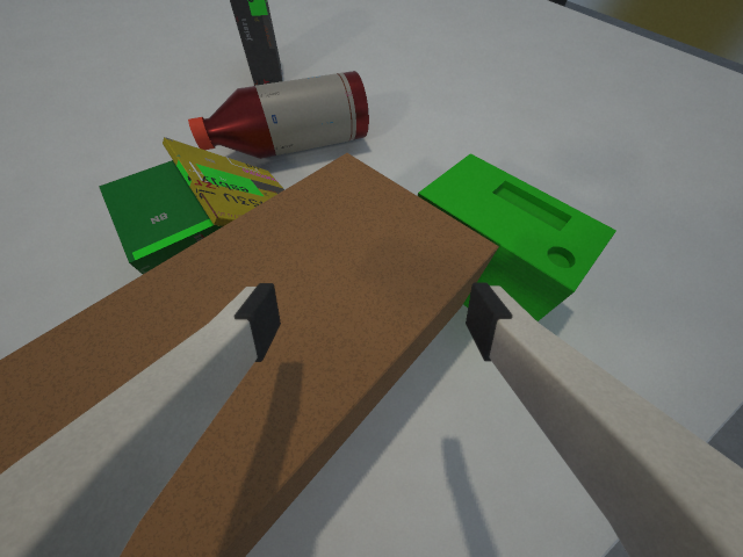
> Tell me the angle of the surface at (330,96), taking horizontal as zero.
40°
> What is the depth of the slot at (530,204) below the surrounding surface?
0.006 meters
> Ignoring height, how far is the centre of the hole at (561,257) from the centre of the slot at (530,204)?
0.044 meters
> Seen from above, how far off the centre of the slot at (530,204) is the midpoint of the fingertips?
0.145 meters
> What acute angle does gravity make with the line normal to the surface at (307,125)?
78°
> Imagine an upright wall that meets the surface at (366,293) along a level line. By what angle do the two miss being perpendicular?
0°
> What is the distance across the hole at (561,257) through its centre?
0.016 meters
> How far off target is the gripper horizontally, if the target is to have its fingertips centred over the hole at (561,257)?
0.124 meters
